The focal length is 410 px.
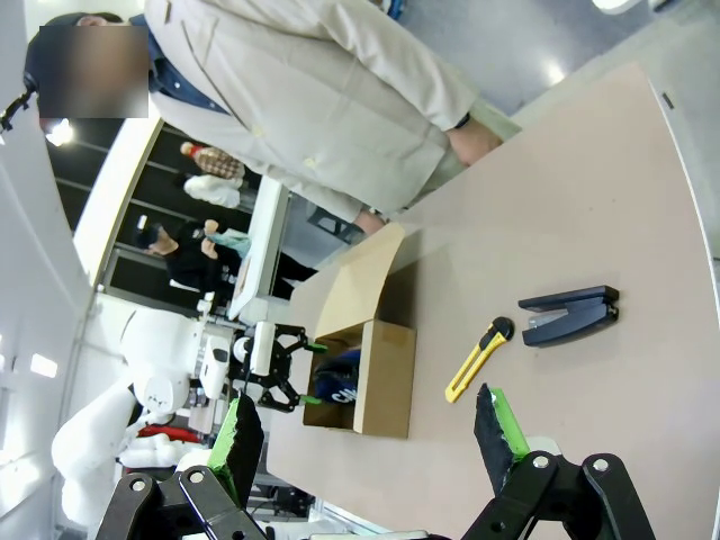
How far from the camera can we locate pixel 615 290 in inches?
14.42

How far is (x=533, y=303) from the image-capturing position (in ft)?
1.442

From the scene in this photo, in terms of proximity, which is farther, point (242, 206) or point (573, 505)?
point (242, 206)

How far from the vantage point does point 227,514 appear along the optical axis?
0.091m

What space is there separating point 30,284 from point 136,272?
3.107 m

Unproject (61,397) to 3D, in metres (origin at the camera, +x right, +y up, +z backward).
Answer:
(-3.920, -1.545, -4.203)

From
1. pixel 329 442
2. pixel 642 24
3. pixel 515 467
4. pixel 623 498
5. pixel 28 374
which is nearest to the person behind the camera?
pixel 623 498

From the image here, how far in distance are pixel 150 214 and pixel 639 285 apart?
6770 millimetres

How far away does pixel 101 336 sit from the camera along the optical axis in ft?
16.817

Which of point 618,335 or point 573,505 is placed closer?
point 573,505

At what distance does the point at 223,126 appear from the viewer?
758 millimetres

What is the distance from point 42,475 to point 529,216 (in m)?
5.493

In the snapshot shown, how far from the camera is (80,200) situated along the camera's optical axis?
522.4 centimetres

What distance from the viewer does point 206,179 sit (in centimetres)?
579.8

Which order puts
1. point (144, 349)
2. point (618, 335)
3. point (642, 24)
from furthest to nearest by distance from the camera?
point (642, 24) > point (144, 349) > point (618, 335)

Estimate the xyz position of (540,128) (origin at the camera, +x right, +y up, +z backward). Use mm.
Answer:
(261, 219, -526)

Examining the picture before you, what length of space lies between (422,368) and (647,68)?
5.312 feet

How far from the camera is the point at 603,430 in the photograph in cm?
34.2

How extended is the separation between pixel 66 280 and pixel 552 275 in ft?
15.961

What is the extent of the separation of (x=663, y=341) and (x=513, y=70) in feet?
7.435

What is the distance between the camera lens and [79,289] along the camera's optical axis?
4.384 m

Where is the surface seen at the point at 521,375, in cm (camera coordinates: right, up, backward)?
(19.6, -11.5, -46.2)

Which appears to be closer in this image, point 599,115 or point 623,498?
point 623,498
